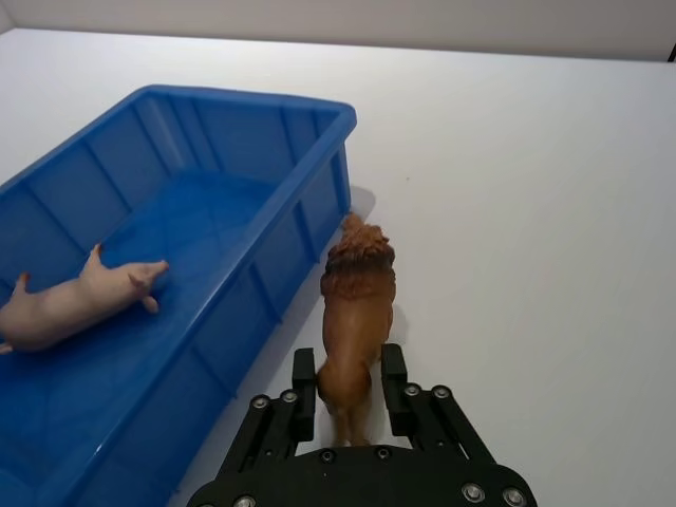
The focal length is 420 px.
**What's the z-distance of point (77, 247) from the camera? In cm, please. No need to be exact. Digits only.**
28

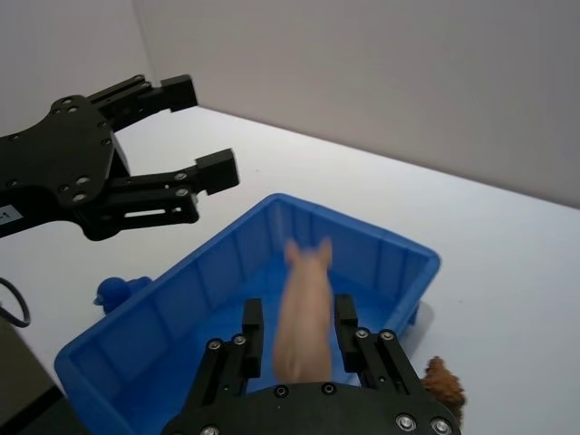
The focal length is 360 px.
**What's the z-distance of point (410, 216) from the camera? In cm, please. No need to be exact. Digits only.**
44

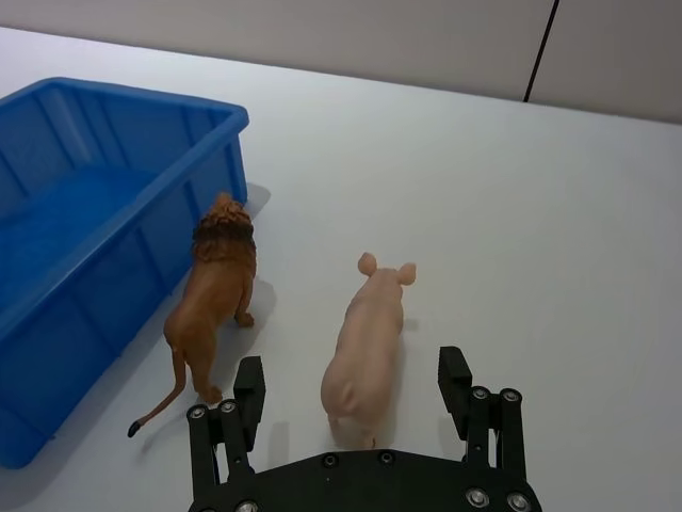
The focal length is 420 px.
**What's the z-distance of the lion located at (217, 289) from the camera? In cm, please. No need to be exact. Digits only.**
21

